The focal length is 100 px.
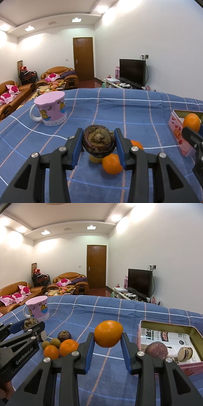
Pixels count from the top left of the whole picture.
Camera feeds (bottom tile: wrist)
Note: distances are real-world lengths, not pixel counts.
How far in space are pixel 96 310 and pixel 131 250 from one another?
92.59 inches

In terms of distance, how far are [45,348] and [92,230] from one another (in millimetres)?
4682

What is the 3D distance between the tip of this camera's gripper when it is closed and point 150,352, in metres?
0.096

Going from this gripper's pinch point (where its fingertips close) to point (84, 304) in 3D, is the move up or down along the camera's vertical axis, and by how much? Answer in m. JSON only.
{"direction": "up", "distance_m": 0.045}

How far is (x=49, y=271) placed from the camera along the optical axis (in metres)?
3.701

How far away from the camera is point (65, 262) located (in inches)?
147.88

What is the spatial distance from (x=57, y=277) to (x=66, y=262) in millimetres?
787

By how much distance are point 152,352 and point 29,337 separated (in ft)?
0.673

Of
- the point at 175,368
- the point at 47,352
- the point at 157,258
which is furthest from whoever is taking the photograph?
the point at 157,258

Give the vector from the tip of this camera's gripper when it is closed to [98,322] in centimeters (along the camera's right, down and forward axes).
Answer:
(-1.8, 1.4, 18.3)

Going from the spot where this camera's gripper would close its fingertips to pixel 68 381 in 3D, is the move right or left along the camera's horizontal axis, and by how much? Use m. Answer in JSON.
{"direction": "left", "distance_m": 0.030}

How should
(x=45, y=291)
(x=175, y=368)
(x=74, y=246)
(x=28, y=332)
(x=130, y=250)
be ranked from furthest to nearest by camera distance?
(x=74, y=246) → (x=45, y=291) → (x=130, y=250) → (x=28, y=332) → (x=175, y=368)

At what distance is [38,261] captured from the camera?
3.407 meters

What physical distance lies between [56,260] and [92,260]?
1.666 meters

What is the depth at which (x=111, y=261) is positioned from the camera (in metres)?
3.761

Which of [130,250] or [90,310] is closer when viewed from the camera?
[90,310]

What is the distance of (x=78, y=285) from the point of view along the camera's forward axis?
10.414 ft

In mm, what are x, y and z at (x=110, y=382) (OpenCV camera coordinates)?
(13, 135, 125)

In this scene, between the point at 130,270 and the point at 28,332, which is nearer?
the point at 28,332

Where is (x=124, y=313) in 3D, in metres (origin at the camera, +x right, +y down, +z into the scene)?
(0.074, 0.030, 0.305)

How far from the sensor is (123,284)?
2.730 metres

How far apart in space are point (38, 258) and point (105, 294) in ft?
11.744

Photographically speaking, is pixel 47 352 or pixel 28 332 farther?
pixel 47 352

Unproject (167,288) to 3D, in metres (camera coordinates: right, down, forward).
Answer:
(0.952, -0.249, 1.152)

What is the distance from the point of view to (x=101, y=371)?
150 mm

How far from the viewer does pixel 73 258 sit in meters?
3.785

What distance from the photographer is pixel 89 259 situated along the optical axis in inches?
156.24
